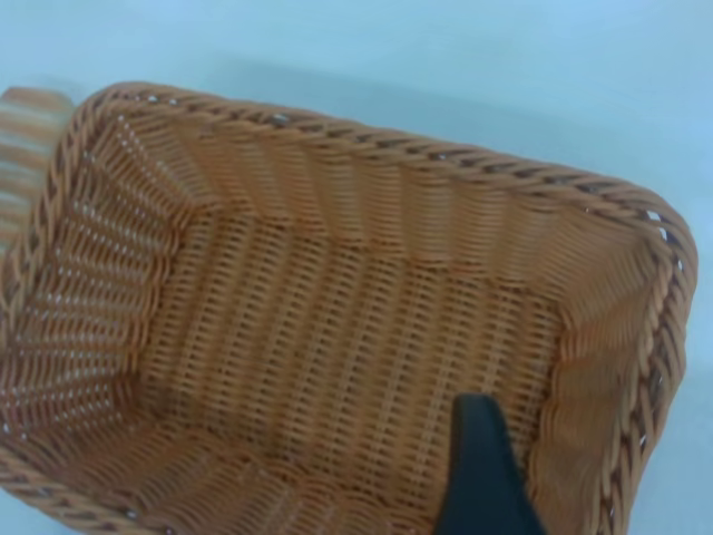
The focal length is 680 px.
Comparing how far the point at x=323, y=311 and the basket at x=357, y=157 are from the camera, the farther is the point at x=323, y=311.
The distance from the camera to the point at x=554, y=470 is 11.8 inches.
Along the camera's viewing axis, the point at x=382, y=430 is 13.7 inches out.
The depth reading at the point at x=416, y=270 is 14.3 inches.
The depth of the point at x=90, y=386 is 14.5 inches.
